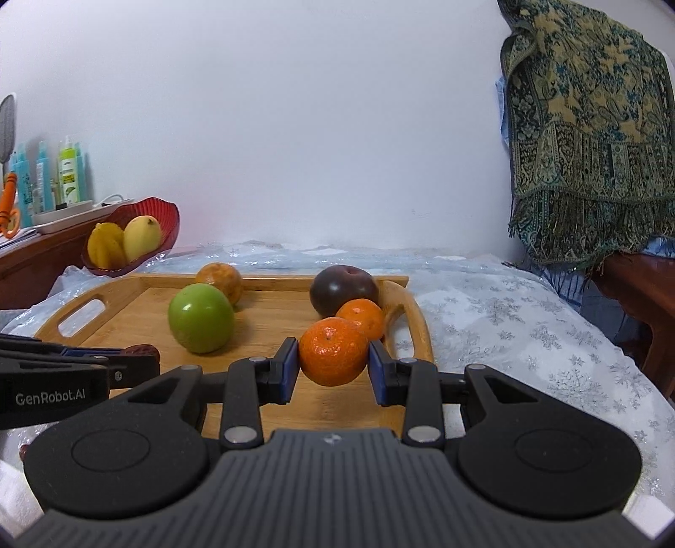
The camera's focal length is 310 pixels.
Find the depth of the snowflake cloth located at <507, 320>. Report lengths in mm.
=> ~308 millimeters
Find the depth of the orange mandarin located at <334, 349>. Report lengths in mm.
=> ~126 millimeters
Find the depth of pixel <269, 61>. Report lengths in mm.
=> ~578 millimeters
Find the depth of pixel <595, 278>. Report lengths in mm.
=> ~461 millimeters
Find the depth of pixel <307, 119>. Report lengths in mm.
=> ~620 millimeters
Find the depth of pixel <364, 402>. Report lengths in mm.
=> ~195 millimeters
